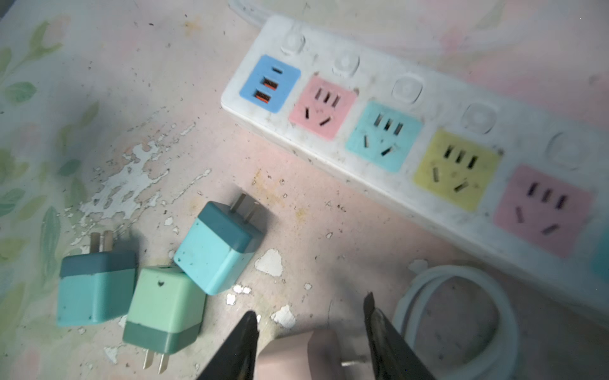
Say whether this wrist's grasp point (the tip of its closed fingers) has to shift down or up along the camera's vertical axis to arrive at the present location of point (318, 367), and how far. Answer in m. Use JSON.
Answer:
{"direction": "down", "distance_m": 0.035}

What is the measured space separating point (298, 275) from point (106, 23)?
0.336 meters

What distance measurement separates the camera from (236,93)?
153mm

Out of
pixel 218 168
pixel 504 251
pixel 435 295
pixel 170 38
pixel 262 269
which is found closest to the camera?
pixel 504 251

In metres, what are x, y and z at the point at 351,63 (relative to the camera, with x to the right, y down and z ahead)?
(0.029, -0.082, 0.141)

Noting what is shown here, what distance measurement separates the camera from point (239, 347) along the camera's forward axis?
0.076m

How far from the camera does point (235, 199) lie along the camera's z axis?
171mm

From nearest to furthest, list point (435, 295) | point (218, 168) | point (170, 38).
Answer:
point (435, 295) < point (218, 168) < point (170, 38)

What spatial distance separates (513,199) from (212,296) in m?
0.197

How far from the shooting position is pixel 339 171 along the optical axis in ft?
0.430

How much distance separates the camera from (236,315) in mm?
155

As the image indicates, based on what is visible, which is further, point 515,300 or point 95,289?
point 95,289

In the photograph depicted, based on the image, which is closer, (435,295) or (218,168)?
(435,295)

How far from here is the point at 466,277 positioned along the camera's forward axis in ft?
0.424

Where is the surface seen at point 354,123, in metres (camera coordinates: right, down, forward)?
(0.029, -0.043, 0.132)

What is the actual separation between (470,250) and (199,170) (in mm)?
202

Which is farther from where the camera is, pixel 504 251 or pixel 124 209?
pixel 124 209

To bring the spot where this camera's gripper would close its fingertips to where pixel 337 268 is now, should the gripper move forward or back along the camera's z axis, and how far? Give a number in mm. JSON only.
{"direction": "forward", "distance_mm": 52}

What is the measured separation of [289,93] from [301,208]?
7.6 cm

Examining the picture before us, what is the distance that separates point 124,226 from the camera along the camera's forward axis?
0.186 m

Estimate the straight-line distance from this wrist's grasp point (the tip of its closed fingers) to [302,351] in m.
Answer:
0.035

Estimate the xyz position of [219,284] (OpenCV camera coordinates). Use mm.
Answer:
(-57, 53, 138)

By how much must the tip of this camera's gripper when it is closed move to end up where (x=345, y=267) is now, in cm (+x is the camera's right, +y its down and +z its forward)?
(2.5, -0.6, 5.1)

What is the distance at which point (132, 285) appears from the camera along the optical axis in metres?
0.170

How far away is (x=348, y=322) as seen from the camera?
139mm

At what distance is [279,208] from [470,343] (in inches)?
5.61

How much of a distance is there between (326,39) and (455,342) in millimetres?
200
